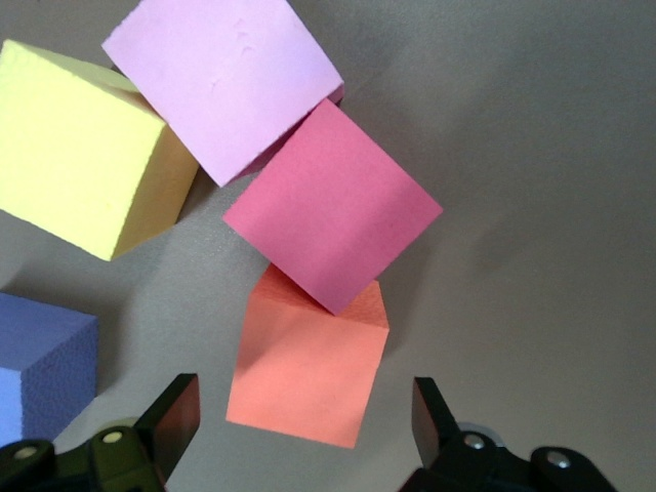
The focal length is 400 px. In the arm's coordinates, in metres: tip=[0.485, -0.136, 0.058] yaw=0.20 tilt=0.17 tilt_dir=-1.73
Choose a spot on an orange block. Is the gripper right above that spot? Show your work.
Orange block: at (309, 361)
Spot straight below the gripper: (308, 390)
Gap right in the image ≈ 0.001 m
Gap up in the image ≈ 0.014 m
Image right, in the arm's axes = (cos(yaw), sin(yaw)) = (cos(0.20), sin(0.20)) = (0.980, 0.199)
Image up, in the arm's axes = (-sin(yaw), cos(yaw)) = (-0.199, 0.980)
Move = gap right × image right + gap up × image up = 0.001 × (0.980, 0.199) + 0.014 × (-0.199, 0.980) = (-0.002, 0.014) m
Goal = tip + move = (0.485, -0.136) + (-0.002, 0.014) = (0.483, -0.122) m
Distance to move = √((-0.002)² + 0.014²) = 0.014 m
Lined up (within 0.02 m)? 0.014 < 0.02, so yes
